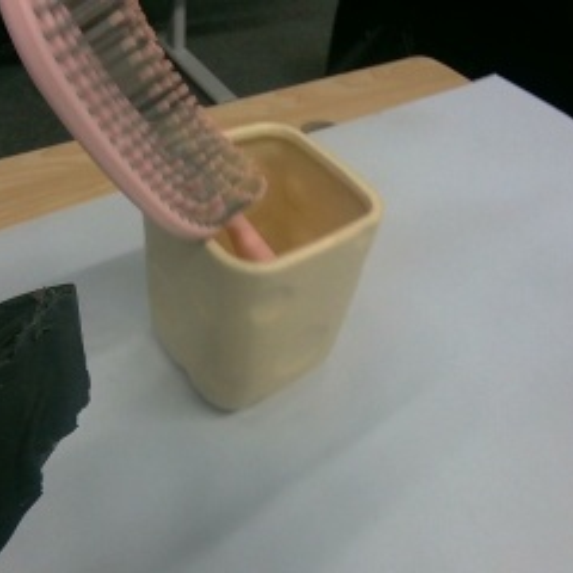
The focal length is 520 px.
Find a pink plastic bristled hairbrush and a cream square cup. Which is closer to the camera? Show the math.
Pink plastic bristled hairbrush: pixel (113, 89), depth ≈ 14.1 cm
Cream square cup: pixel (247, 316), depth ≈ 20.0 cm
Depths: 14.1 < 20.0
Closer: pink plastic bristled hairbrush
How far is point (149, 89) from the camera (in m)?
0.15
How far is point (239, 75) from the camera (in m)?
1.73
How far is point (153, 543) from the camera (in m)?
0.22
